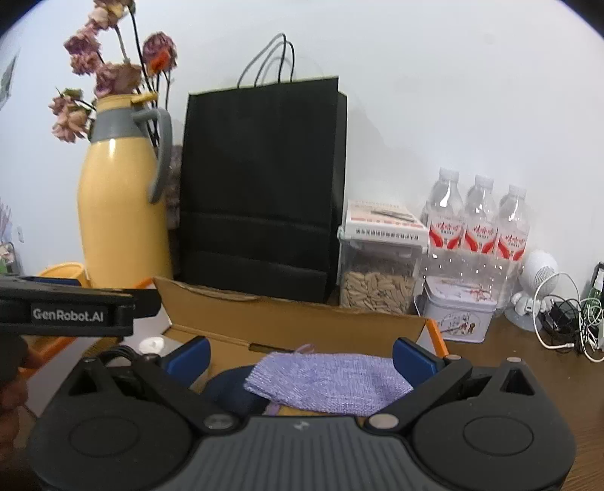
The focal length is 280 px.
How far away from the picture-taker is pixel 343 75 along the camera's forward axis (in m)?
0.379

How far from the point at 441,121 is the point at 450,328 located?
12.59 inches

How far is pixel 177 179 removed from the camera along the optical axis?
0.414m

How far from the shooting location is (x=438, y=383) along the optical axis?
0.230 ft

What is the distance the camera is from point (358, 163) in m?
0.429

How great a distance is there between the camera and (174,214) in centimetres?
42.5

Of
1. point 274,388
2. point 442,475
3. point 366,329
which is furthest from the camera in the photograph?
point 366,329

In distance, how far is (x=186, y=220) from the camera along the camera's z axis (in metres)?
0.423

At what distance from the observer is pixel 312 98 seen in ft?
1.000

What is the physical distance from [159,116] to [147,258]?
7.39 inches

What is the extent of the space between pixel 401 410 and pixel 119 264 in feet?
1.215

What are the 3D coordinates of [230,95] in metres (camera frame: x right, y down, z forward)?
(-0.105, -0.260, 0.345)

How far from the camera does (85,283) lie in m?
0.311

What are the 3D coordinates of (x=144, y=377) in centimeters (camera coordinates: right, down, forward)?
(-4.7, 3.2, 7.0)

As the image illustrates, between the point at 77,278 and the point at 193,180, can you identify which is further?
the point at 193,180

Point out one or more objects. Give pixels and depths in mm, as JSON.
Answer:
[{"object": "purple knitted pouch", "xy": [325, 382], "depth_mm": 189}, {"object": "tin", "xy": [457, 314], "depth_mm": 327}, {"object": "seed jar", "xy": [378, 276], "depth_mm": 352}]

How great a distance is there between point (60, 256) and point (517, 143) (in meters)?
1.366

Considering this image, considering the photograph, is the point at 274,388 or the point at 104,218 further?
the point at 104,218
